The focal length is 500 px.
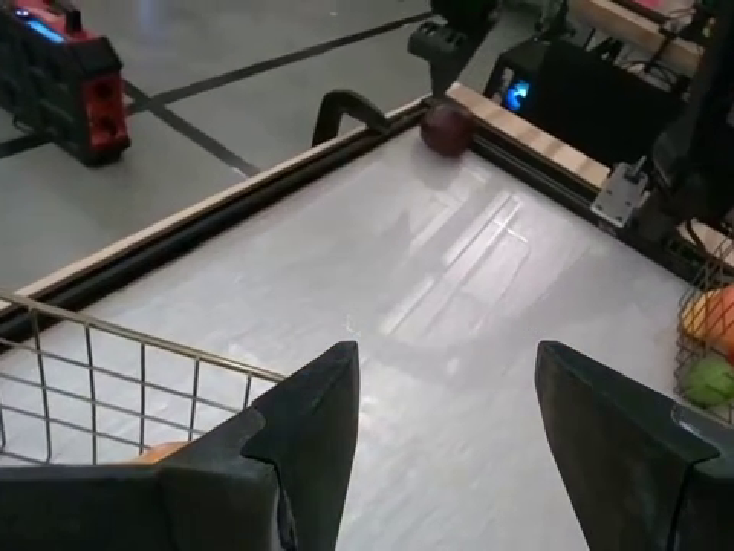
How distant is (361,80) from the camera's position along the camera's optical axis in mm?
2659

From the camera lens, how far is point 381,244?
534mm

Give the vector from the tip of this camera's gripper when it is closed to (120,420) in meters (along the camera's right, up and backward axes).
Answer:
(-0.188, -0.080, -0.243)

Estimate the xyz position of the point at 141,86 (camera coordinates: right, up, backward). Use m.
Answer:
(-0.935, 0.787, -2.130)

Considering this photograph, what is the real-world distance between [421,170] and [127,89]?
189.7 cm

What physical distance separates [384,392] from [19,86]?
1.837 m

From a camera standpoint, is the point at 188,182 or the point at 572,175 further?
the point at 188,182

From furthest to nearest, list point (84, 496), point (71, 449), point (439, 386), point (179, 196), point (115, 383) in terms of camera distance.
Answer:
point (179, 196), point (439, 386), point (115, 383), point (71, 449), point (84, 496)

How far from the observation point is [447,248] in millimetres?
553

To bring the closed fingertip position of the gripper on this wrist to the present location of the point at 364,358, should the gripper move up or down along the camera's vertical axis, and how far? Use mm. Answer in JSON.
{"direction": "down", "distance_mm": 52}

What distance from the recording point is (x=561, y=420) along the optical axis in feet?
0.292

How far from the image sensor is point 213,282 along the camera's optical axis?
44.7 centimetres

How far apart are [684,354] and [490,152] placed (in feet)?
1.207

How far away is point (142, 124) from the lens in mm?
1964

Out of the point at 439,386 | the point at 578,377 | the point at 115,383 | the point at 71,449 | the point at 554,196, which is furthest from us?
the point at 554,196

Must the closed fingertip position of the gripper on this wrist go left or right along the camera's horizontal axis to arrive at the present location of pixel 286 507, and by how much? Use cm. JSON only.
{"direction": "left", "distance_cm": 2.8}

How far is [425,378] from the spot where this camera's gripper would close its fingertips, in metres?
0.330

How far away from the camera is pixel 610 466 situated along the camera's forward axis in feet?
0.236

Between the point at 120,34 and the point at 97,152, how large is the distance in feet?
3.368

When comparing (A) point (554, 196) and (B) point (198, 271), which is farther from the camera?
(A) point (554, 196)

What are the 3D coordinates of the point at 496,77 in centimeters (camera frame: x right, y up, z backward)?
(56.2, 86.0, -211.7)

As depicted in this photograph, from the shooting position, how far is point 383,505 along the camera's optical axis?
348 mm

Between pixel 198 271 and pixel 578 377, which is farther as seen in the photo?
pixel 198 271

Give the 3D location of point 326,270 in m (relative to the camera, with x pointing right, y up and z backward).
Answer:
(-0.039, 0.005, -0.489)

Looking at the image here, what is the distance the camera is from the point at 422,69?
2947mm

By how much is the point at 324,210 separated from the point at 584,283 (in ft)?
1.034

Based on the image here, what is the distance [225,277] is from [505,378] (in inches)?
10.63
